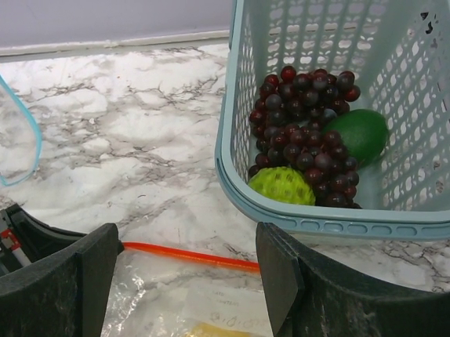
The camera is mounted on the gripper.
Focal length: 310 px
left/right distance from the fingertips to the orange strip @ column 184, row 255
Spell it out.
One centimetre to the left
